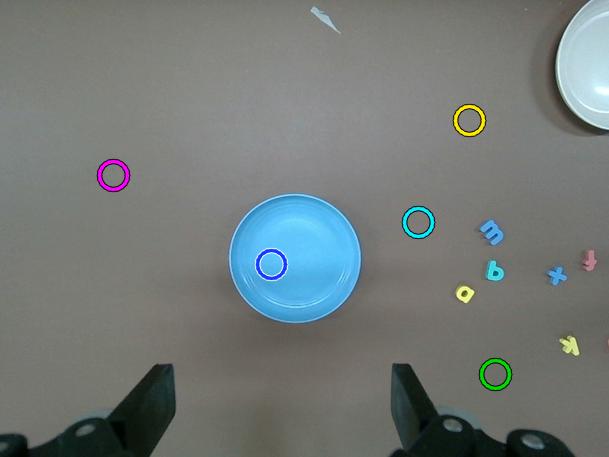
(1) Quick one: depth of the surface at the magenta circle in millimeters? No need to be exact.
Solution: 564 mm.
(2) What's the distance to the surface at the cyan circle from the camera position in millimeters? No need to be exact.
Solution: 575 mm, roughly.
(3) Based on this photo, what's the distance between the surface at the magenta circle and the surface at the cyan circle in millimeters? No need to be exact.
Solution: approx 478 mm
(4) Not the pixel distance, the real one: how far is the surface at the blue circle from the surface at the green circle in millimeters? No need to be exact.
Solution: About 414 mm, straight-line.
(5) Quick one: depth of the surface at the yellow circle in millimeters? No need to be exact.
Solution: I'd estimate 556 mm.
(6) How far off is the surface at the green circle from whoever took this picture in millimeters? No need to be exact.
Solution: 608 mm, roughly.
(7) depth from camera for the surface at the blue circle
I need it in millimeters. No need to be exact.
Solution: Close to 575 mm.
